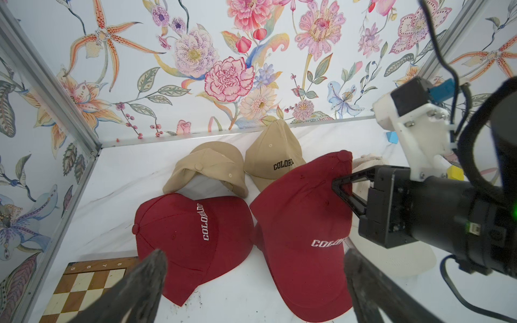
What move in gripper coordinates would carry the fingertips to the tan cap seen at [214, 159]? 9 cm to the left / 10 cm down / 30 cm forward
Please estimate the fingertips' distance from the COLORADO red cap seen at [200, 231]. 27 cm
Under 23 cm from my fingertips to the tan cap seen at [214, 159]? No
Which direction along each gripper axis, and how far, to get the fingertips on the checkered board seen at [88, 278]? 29 cm to the left / 23 cm down / 13 cm forward
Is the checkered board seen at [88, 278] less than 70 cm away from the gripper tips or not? Yes
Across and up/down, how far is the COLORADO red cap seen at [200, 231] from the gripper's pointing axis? 10 cm to the left / 18 cm down
